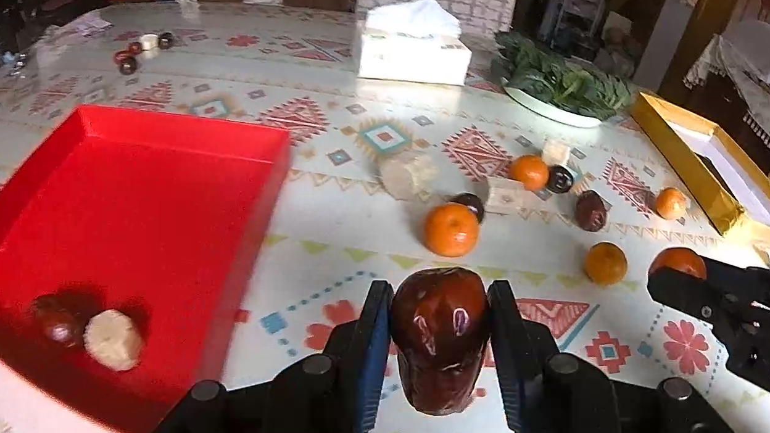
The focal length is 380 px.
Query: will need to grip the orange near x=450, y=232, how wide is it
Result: 3.6 cm
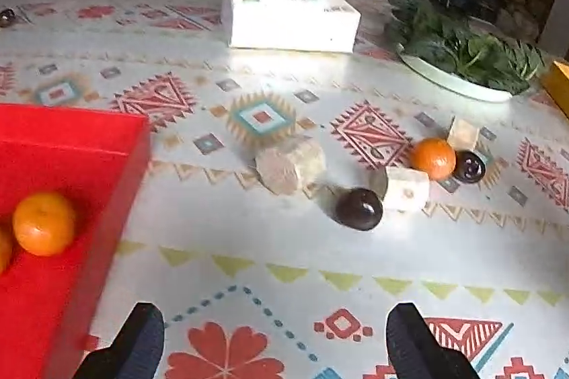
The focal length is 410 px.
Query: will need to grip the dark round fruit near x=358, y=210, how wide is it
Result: 2.8 cm
